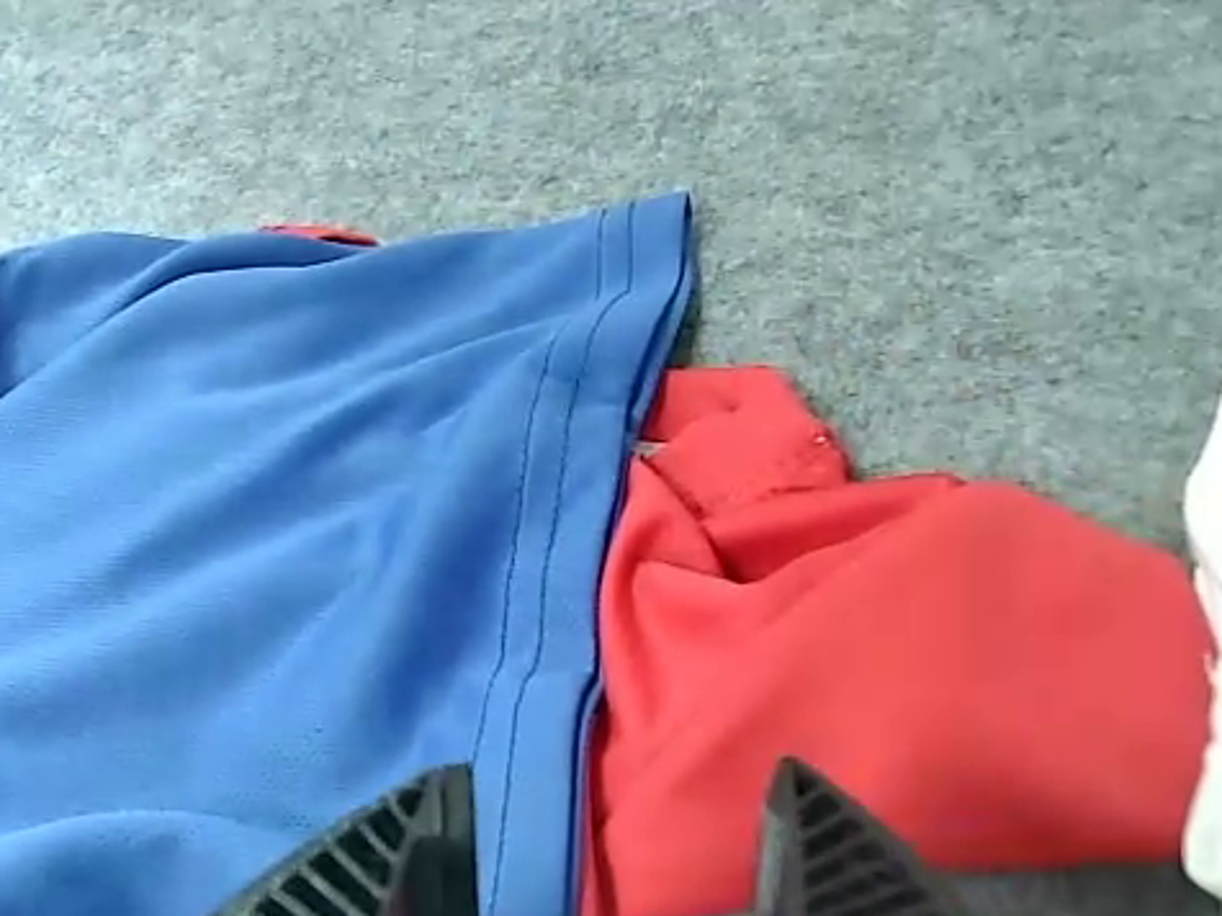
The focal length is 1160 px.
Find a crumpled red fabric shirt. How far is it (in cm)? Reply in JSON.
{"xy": [901, 652], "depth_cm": 17.2}
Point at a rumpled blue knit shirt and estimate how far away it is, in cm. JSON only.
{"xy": [158, 575], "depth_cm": 22.2}
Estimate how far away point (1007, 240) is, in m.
0.232
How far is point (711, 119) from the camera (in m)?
0.270
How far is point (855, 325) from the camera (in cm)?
23.3
